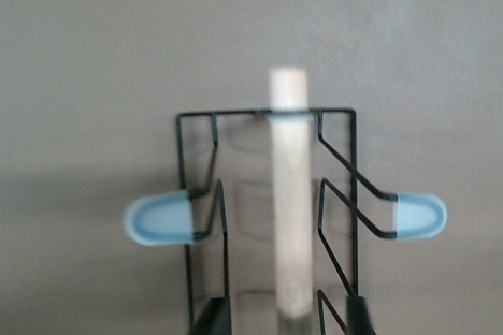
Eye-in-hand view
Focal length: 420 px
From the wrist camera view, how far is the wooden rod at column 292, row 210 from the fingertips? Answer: 4.8 cm
